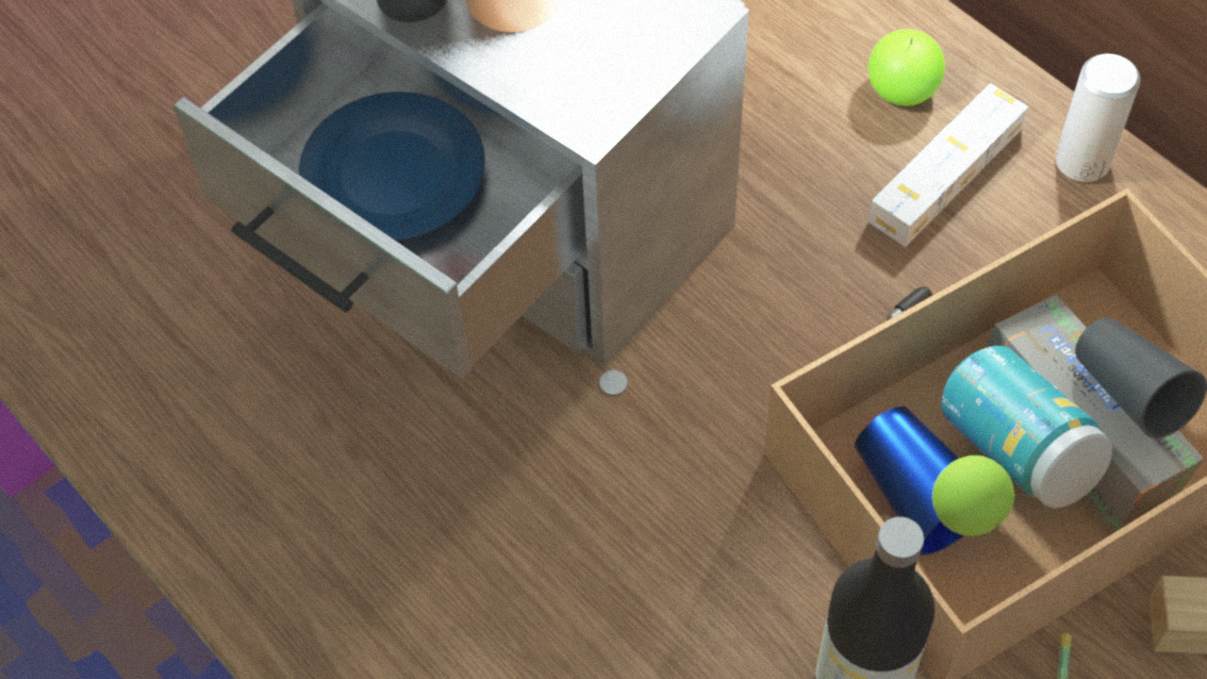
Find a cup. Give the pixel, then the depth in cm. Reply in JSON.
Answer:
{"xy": [1141, 377], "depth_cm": 145.0}

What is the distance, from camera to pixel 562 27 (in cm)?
145.5

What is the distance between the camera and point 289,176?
4.598ft

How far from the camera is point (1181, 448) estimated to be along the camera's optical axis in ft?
4.91

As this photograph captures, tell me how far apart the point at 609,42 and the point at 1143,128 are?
3.166 feet

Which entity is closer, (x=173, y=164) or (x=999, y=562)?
(x=999, y=562)

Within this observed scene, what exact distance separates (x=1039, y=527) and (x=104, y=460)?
2.716ft

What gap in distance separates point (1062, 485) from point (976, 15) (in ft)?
3.24

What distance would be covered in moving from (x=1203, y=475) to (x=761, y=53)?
0.61 metres

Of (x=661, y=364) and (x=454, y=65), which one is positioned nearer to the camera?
(x=454, y=65)

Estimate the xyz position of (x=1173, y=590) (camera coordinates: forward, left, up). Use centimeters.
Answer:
(145.7, -46.5, -20.5)

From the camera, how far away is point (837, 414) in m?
1.60

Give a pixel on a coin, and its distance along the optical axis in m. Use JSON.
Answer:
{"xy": [613, 382], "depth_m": 1.627}

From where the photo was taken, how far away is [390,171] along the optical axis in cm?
155.5

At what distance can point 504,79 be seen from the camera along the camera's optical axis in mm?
1427

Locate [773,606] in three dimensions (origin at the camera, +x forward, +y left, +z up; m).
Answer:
(1.510, -0.144, -0.226)

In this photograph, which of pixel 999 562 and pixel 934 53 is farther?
pixel 934 53

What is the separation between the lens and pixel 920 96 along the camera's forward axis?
5.755 feet

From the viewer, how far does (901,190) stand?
1691mm
